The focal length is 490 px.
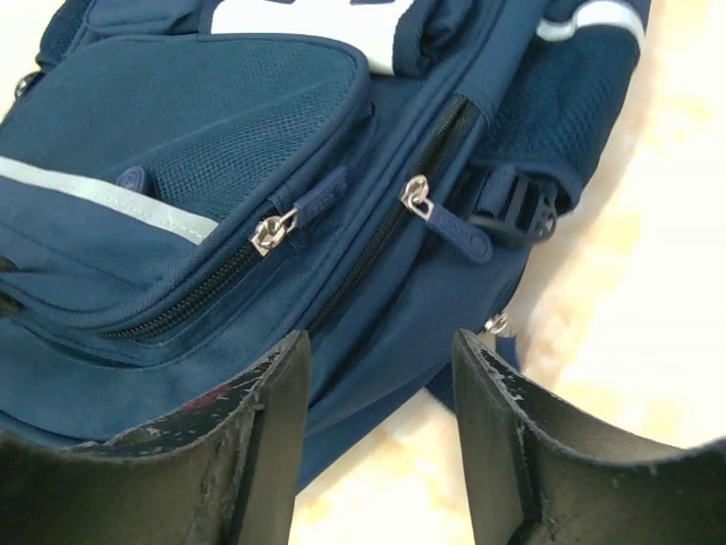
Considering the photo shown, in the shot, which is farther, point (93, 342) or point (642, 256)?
point (642, 256)

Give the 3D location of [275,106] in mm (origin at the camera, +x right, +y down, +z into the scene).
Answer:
(-33, -62, 186)

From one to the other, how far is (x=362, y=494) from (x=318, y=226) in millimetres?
150

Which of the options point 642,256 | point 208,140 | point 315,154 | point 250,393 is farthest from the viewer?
point 642,256

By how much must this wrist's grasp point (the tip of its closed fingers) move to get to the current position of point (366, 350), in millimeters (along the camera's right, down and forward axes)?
(-4, 6, 24)

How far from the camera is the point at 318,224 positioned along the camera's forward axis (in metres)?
0.163

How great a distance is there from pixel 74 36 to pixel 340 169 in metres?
0.278

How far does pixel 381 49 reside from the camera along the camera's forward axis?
0.197 meters

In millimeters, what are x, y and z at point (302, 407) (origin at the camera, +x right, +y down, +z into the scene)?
(-16, 36, 133)

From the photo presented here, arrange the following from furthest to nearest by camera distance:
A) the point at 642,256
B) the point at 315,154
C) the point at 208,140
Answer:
the point at 642,256 > the point at 208,140 > the point at 315,154

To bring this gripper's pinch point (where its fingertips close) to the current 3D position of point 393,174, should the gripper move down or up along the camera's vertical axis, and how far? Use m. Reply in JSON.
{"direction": "up", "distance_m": 0.057}

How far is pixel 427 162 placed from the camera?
18.2cm

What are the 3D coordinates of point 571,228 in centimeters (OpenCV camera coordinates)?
(11.0, -2.3, 25.3)

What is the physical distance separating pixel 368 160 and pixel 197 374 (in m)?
0.093

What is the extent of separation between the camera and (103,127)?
24.3 cm

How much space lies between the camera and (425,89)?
196 mm

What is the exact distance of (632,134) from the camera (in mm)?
258

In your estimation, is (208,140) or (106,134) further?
(106,134)

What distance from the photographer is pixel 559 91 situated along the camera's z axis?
203 mm

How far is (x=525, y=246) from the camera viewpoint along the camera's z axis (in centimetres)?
19.7

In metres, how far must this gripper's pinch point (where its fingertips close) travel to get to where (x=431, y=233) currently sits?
0.051

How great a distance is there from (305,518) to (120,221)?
6.69 inches

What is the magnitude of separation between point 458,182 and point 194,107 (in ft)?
0.390

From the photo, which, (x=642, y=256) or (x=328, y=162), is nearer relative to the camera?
(x=328, y=162)

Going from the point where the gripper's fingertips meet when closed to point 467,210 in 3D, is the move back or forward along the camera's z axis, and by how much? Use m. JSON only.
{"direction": "forward", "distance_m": 0.045}

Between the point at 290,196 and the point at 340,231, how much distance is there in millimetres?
20

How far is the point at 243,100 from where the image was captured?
203 mm
